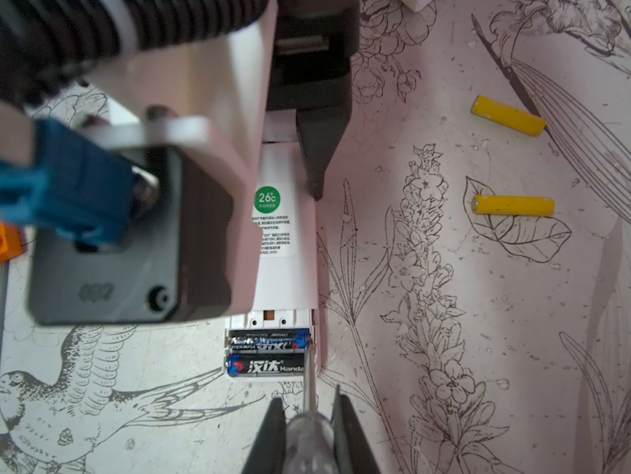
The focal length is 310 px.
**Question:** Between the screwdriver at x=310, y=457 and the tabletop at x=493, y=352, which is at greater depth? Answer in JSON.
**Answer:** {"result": "tabletop"}

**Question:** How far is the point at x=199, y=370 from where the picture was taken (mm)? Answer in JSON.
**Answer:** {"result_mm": 175}

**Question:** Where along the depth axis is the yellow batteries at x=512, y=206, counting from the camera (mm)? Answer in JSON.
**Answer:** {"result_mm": 184}

